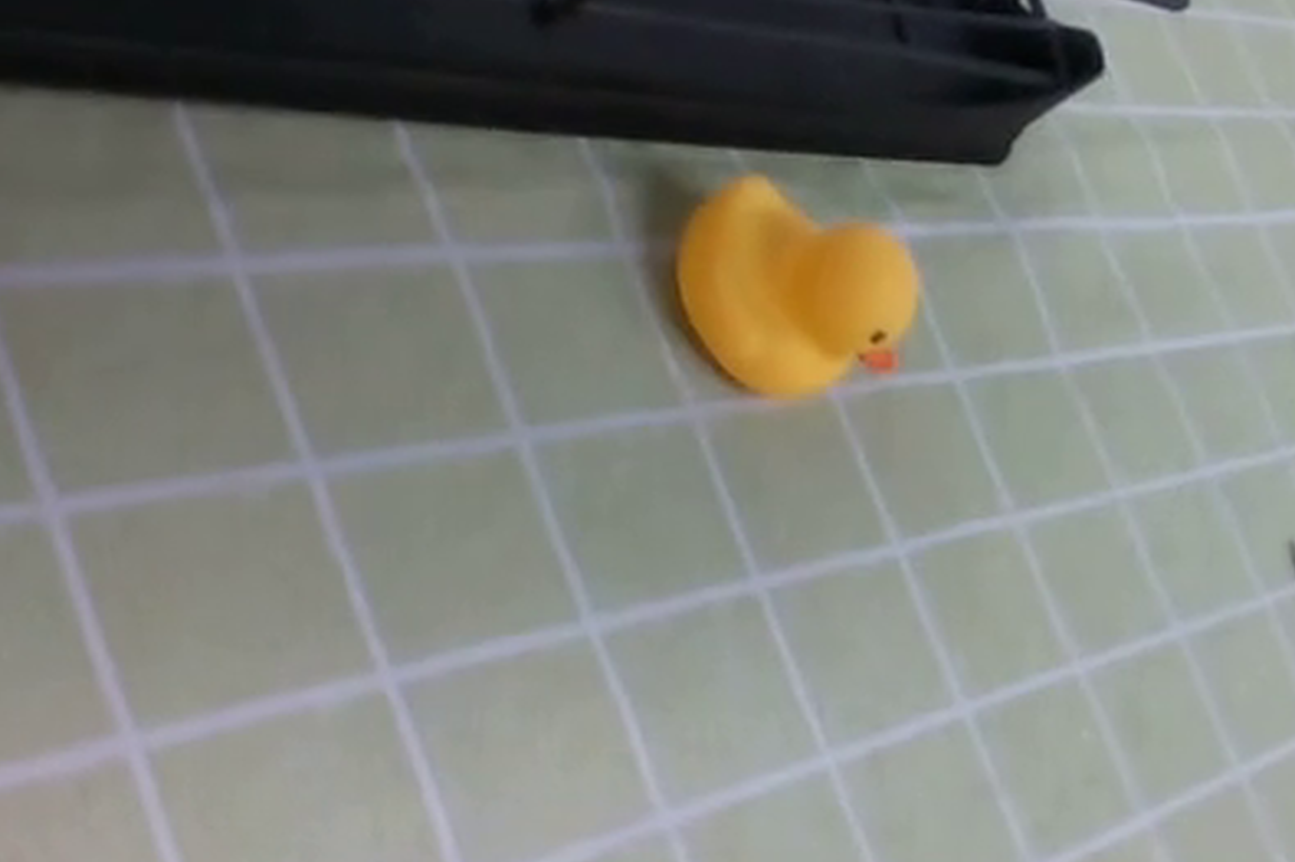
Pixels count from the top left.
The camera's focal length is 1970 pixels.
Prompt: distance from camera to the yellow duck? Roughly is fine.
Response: Around 17 in.

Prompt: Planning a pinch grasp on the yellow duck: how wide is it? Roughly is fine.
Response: Just about 2 in.

